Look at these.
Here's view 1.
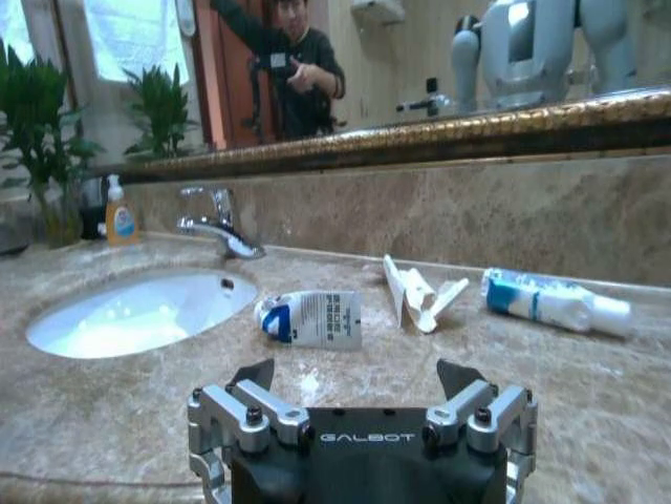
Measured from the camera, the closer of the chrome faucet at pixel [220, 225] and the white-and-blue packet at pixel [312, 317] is the white-and-blue packet.
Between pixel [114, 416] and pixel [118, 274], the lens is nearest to pixel [114, 416].
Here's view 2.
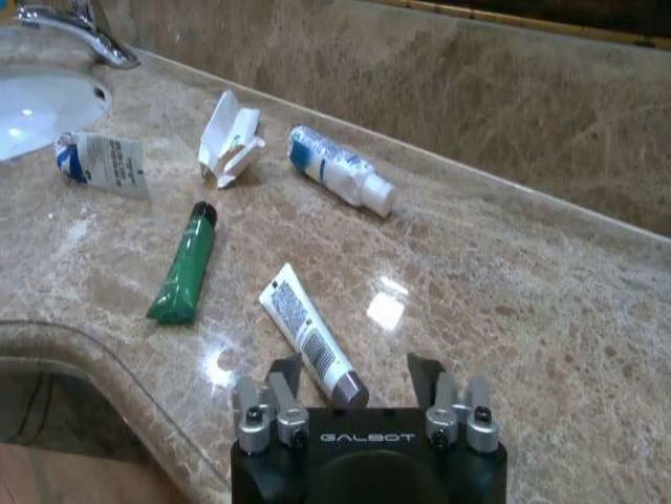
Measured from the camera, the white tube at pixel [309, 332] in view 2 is 24.3 cm away.
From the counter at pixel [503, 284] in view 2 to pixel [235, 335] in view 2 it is 23.0 cm.
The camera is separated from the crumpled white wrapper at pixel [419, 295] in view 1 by 40.8 cm.
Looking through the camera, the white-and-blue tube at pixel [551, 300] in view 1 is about 36.1 cm away.
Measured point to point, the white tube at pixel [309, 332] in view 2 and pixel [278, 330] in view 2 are 3.8 cm apart.
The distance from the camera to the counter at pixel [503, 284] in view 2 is 29.8 cm.
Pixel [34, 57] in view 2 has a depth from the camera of 68.8 cm.
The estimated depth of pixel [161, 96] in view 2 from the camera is 58.1 cm.
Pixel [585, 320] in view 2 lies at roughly 27.3 cm from the camera.
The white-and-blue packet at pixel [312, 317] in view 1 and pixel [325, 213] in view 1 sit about 33.4 cm from each other.
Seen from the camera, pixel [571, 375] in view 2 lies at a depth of 24.2 cm.
